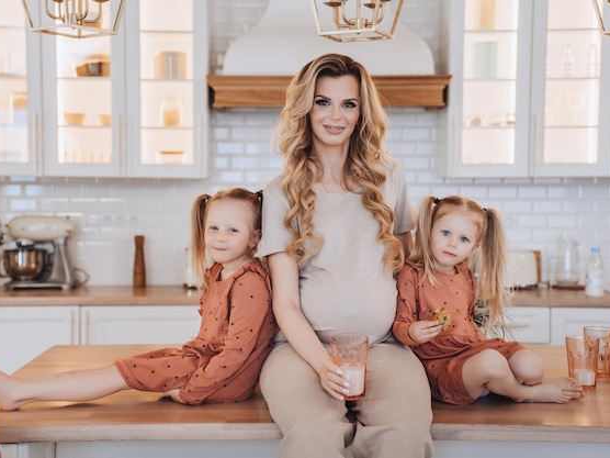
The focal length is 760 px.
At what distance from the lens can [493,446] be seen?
71.3 inches

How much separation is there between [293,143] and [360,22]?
48 cm

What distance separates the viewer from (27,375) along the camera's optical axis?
2.05 metres

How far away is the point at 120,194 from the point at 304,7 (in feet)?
4.75

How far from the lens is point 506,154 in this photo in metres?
3.91

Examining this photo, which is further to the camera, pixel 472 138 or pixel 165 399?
pixel 472 138

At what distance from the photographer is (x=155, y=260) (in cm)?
425

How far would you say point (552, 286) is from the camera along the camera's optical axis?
4158 millimetres

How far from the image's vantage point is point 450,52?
12.8 ft

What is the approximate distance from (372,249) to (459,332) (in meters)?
0.32

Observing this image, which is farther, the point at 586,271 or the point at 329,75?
the point at 586,271

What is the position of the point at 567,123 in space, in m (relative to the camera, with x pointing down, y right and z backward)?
(-0.54, 1.35, -3.90)

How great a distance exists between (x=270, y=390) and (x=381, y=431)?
0.94 feet

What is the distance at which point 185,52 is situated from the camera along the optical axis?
390 centimetres

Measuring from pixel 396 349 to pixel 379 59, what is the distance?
6.80 ft

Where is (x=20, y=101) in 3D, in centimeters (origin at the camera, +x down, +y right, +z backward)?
(-65, -146, -387)

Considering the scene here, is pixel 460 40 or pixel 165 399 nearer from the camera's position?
pixel 165 399

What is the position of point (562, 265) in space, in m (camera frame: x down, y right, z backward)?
(0.20, 1.41, -4.19)

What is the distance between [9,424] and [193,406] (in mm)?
427

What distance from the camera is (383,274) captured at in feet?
6.94

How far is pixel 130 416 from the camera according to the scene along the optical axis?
70.2 inches
